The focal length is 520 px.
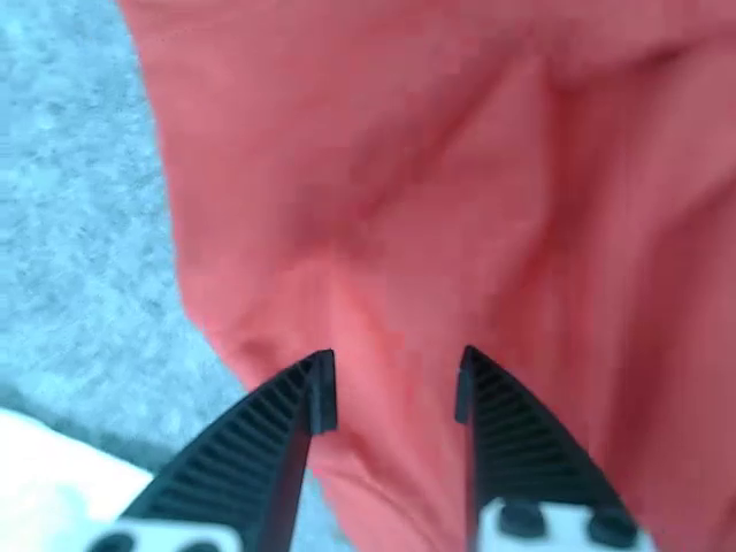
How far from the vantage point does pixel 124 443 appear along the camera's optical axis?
17.8 centimetres

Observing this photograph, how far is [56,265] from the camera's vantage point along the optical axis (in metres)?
0.166

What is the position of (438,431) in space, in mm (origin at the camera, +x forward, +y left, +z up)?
(170, -24, -51)

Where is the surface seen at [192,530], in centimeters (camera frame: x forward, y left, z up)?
(7.4, 2.5, -3.6)

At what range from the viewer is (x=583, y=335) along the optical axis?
0.154m

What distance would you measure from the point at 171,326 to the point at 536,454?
12.2cm

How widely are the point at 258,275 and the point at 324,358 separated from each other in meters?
0.049

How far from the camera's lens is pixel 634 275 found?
148 millimetres

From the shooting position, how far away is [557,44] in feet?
0.474

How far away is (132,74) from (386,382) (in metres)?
0.120

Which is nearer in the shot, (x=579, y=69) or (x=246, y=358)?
(x=579, y=69)

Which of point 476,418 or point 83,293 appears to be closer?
point 476,418

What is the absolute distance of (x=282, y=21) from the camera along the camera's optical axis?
5.78 inches

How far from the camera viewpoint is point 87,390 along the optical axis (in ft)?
0.574

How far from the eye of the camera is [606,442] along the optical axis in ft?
0.521

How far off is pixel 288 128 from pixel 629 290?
0.360ft

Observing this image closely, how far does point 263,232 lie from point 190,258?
2.5 centimetres

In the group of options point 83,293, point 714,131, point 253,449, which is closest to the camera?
point 253,449

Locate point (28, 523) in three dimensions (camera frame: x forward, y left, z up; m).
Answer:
(0.167, 0.109, -0.080)

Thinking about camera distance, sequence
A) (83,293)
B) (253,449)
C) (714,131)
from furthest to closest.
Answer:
(83,293)
(714,131)
(253,449)

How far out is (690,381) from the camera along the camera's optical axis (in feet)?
0.494

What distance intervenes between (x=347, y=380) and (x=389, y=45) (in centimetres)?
10.1

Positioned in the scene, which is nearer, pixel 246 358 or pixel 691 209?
pixel 691 209
